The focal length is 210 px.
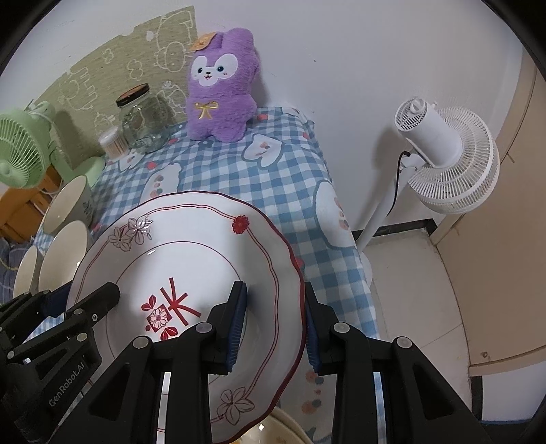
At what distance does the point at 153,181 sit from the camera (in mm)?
306

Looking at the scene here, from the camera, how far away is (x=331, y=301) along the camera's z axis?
19.2 centimetres

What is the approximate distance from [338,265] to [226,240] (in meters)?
0.125

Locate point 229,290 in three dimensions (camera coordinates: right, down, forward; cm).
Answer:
(-2.7, 3.6, 13.1)

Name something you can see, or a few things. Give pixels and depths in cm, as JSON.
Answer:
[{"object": "white plate", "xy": [191, 259], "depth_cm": 14.4}, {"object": "white standing fan", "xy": [443, 153], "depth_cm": 31.1}]

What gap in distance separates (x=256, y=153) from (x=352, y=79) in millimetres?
316

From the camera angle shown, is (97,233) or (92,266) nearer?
(92,266)

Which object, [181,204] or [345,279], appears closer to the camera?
[181,204]

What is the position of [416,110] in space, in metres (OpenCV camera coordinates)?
(0.287, -0.247, 0.287)

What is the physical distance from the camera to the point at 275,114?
389 millimetres

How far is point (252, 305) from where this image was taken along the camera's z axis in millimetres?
117

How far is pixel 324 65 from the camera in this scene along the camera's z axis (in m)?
0.333

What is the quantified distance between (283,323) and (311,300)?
0.68 inches

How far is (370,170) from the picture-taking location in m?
0.621

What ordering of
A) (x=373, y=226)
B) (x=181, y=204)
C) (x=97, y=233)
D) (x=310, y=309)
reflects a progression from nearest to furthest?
(x=310, y=309)
(x=181, y=204)
(x=97, y=233)
(x=373, y=226)

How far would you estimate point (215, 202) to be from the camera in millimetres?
149

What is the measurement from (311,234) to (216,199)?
12.4 centimetres

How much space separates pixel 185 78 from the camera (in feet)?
1.055
